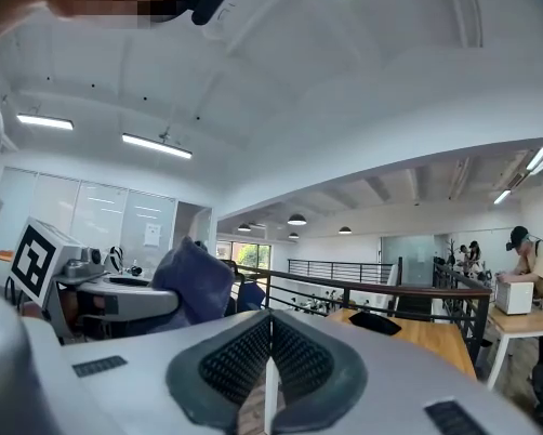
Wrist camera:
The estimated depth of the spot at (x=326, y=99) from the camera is 209cm.
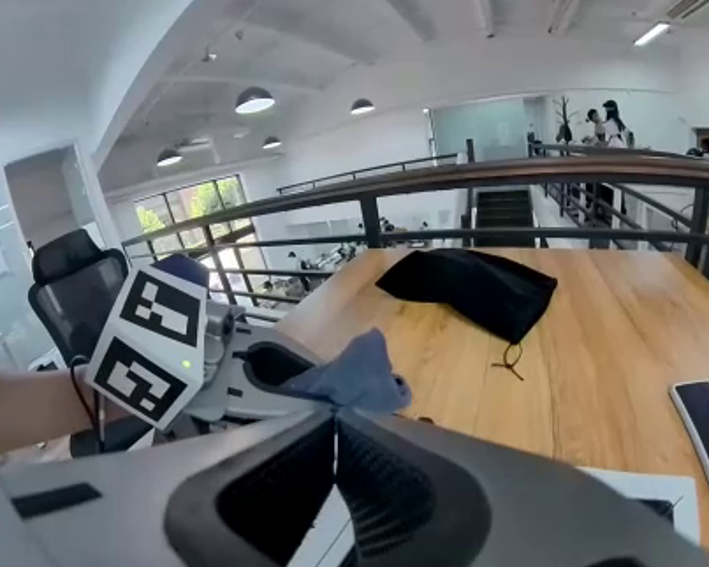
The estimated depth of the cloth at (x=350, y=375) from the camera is 21cm.
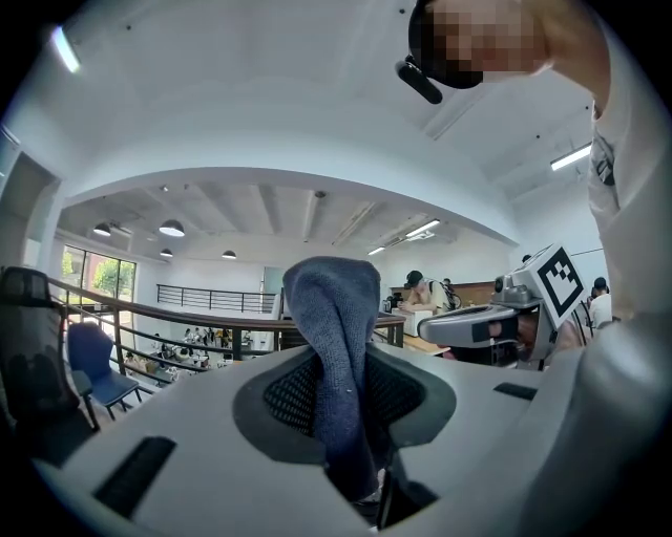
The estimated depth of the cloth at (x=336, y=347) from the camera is 9cm.
